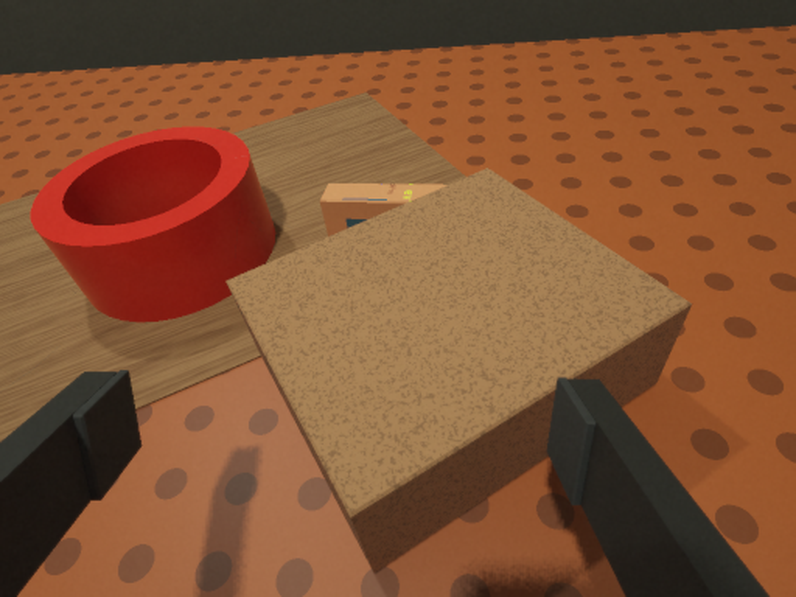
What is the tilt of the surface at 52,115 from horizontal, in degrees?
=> 0
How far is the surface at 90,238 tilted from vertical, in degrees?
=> 88
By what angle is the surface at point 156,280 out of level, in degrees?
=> 90
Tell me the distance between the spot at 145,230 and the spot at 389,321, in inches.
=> 4.7
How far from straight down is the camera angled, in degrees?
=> 45
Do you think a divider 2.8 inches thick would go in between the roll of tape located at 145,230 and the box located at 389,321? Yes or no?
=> No
